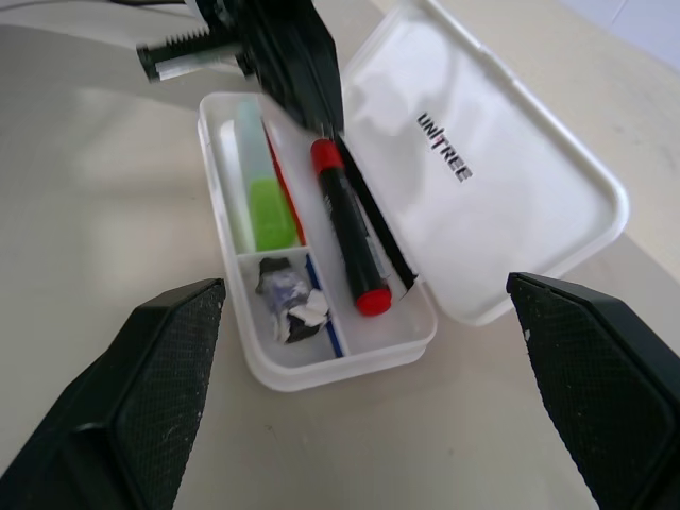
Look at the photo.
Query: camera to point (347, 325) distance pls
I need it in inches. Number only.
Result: 7.7
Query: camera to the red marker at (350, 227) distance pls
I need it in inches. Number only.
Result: 8.1
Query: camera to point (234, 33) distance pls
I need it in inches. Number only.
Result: 7.3
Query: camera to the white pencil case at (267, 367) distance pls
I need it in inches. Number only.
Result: 6.2
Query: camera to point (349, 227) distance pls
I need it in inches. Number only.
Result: 8.1
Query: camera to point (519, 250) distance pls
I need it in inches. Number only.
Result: 6.8
